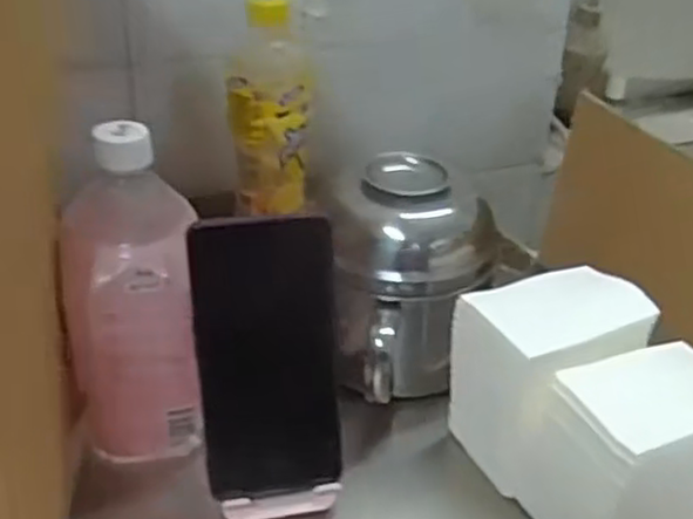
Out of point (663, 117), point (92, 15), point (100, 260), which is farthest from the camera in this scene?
point (663, 117)

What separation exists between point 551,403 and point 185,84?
41.7 centimetres

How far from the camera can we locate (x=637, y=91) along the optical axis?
1222 millimetres

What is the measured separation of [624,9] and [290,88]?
2.388 ft

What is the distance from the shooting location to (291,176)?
0.690m

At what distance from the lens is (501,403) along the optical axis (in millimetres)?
492

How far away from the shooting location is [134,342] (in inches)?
19.03

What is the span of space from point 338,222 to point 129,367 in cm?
16.3

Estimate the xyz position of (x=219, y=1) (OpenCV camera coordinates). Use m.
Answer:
(-0.103, -0.210, 0.698)

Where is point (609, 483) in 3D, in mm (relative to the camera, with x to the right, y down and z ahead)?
(133, 114, 424)

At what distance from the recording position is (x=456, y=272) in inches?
21.86

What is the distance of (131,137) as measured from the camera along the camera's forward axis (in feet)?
1.509

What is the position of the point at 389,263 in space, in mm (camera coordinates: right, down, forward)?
(29, 2, 556)

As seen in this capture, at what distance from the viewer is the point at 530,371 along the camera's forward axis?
45.8 centimetres

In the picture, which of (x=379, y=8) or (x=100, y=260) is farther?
(x=379, y=8)

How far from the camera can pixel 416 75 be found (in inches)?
30.36

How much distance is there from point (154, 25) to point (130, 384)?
323 millimetres

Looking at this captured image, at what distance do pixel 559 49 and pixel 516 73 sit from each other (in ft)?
0.224

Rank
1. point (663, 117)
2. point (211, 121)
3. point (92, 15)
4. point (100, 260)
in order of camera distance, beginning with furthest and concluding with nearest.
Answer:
point (663, 117) → point (211, 121) → point (92, 15) → point (100, 260)

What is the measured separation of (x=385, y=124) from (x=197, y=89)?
0.167 metres

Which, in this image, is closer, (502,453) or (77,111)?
(502,453)

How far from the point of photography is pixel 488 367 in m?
0.496
